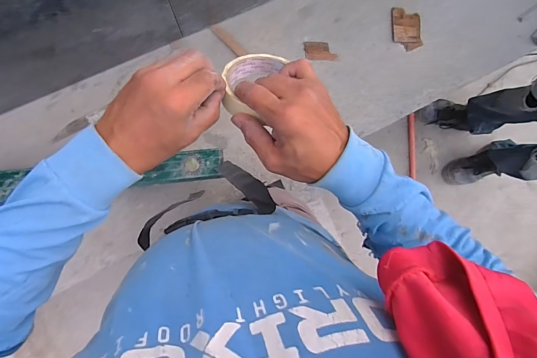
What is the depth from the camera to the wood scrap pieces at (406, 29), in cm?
87.8
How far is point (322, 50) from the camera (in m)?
0.847
